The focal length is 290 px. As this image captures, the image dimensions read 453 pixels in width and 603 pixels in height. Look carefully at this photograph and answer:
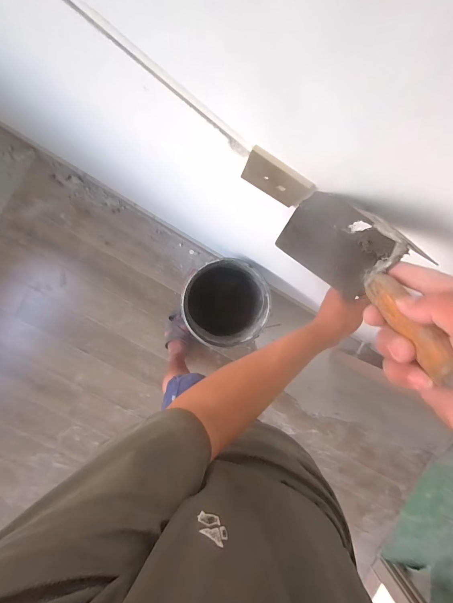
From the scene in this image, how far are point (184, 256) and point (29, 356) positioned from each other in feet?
2.633

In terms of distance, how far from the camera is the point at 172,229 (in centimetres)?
122.3

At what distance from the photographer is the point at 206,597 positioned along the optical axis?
0.175 meters

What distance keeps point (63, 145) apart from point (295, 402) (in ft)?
4.577

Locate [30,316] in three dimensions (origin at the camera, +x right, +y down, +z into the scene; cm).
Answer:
(-83.1, 6.2, 121.1)

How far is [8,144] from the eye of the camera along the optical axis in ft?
3.520

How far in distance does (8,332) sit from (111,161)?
2.702 ft

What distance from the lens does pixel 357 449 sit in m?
1.336

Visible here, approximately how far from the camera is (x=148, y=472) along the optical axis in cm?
24.3

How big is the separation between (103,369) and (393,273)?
1334 millimetres

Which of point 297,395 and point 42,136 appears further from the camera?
point 297,395

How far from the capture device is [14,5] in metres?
0.666

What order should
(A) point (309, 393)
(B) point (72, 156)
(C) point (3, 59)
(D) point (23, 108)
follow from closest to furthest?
(C) point (3, 59)
(D) point (23, 108)
(B) point (72, 156)
(A) point (309, 393)

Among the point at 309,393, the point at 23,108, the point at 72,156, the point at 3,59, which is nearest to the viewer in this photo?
the point at 3,59

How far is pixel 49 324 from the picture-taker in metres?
1.246

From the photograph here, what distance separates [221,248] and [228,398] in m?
0.929

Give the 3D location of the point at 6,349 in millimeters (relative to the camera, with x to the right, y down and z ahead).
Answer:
(-931, 205, 1207)

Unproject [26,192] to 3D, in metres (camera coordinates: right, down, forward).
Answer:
(-0.792, -0.433, 1.128)

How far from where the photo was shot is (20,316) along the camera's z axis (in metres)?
1.200

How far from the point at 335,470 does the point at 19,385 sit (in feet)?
4.876

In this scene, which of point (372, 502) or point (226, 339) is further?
point (372, 502)

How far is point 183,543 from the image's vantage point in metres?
0.200

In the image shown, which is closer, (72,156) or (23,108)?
(23,108)
